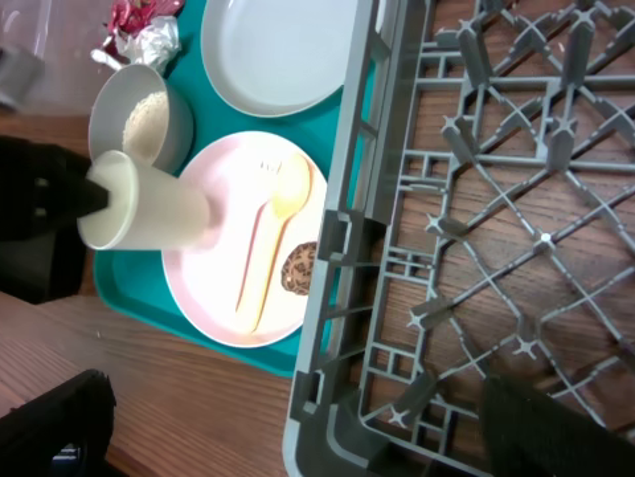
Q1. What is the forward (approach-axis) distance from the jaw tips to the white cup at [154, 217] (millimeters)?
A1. Roughly 233 mm

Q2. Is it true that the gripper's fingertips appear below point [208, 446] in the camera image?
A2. No

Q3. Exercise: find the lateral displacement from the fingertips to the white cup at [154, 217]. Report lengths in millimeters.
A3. Left 110 mm

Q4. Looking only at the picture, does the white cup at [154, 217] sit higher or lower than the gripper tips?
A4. Higher

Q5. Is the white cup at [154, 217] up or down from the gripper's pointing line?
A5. Down

